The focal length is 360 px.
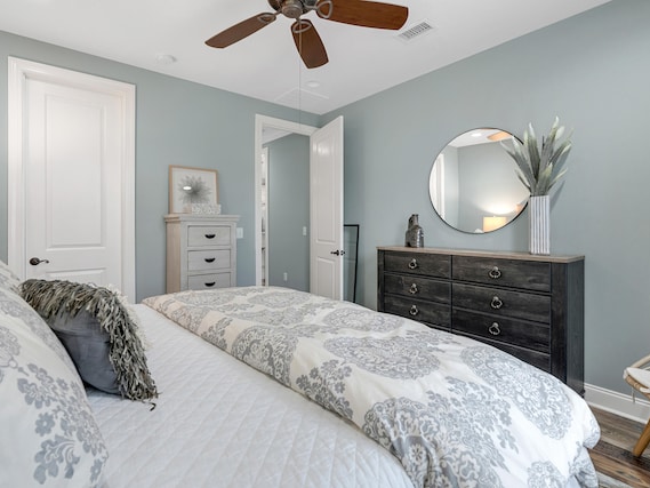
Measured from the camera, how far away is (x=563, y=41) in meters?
2.48

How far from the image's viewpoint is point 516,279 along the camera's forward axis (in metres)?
2.28

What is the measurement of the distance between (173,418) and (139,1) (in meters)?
2.47

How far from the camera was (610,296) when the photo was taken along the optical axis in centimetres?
230

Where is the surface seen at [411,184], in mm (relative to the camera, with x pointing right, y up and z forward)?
(813, 561, 3396)

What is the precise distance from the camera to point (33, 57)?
8.39 ft

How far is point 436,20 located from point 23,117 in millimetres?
3053

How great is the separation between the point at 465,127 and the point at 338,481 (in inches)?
117

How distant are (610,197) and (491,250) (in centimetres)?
78

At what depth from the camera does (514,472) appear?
764 mm

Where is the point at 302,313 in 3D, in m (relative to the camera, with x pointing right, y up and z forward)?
(-0.10, -0.30, 1.52)

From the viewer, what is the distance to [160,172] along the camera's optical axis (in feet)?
10.4

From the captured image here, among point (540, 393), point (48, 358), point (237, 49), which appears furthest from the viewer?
point (237, 49)

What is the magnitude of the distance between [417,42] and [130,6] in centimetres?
199

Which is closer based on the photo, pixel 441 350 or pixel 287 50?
pixel 441 350

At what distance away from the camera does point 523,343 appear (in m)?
2.25

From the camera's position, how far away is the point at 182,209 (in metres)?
3.27

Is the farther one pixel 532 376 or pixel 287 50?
pixel 287 50

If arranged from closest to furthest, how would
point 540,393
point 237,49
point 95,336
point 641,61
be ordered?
point 95,336, point 540,393, point 641,61, point 237,49

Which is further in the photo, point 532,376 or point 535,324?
point 535,324

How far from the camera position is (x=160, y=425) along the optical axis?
773mm

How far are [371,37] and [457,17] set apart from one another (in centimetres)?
58

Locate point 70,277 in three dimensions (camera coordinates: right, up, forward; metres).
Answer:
(-2.07, -0.27, 2.80)
